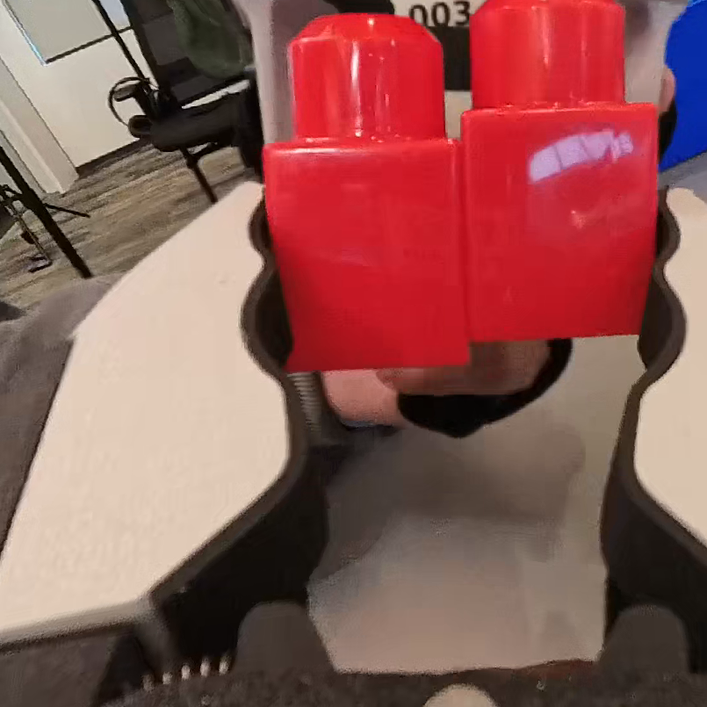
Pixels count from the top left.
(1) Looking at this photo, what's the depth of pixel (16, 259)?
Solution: Around 3906 millimeters.
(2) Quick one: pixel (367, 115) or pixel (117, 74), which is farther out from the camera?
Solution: Pixel (117, 74).
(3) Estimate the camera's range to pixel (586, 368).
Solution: Around 327 millimeters.
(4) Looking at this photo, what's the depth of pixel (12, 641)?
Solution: Around 69 millimeters.
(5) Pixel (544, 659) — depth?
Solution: Around 236 millimeters.
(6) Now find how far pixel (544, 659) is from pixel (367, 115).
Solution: Around 194 millimeters.
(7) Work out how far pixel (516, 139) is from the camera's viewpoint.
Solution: Around 105 millimeters.
